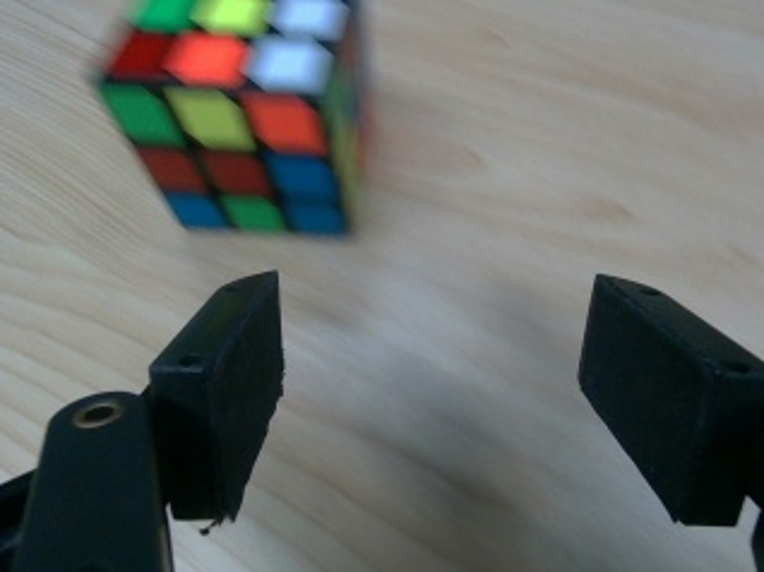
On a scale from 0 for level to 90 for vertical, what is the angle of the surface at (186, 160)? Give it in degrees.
Roughly 89°
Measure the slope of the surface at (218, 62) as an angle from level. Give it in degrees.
Roughly 1°
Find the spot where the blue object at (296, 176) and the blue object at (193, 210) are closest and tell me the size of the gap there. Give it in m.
Roughly 0.02 m
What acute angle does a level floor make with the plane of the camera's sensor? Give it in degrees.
Roughly 30°
